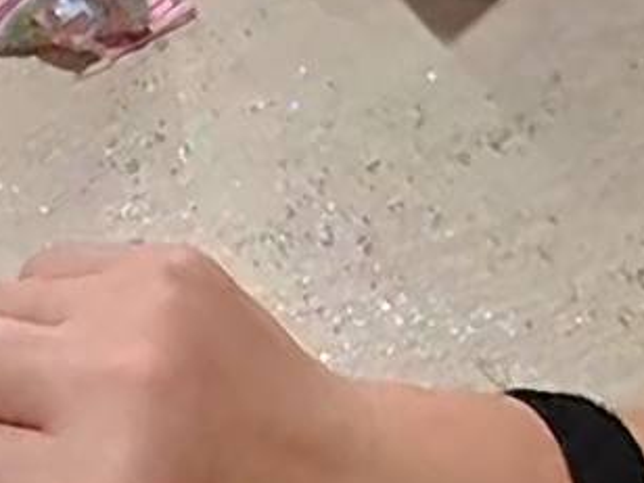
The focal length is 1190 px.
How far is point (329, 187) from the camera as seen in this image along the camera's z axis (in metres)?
0.567

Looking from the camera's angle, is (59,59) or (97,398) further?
(59,59)

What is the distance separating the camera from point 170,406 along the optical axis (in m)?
0.225

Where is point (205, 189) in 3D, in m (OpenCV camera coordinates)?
(-0.054, -0.024, 0.558)

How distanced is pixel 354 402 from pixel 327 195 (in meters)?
0.298

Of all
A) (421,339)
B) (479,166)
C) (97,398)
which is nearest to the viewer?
(97,398)

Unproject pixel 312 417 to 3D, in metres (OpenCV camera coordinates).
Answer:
(-0.002, 0.037, 0.259)

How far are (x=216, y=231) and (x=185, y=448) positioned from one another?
1.053 ft

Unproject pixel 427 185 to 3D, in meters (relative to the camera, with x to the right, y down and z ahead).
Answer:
(0.049, -0.027, 0.573)

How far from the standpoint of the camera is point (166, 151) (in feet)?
1.869

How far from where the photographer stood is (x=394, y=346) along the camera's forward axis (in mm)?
516

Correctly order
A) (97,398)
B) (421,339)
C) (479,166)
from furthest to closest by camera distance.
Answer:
(479,166) → (421,339) → (97,398)

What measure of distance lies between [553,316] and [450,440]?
26.4cm

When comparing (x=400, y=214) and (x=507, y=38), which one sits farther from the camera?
(x=507, y=38)

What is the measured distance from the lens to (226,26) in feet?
2.064

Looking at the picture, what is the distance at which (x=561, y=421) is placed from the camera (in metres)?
0.306

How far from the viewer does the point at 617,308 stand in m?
0.540

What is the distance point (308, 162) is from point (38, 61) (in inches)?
5.93

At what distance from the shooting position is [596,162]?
593 mm

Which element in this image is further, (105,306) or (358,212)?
(358,212)

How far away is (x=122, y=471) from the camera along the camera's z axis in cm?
21.7

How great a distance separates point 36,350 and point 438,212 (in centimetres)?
35.4

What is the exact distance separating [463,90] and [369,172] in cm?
7.3
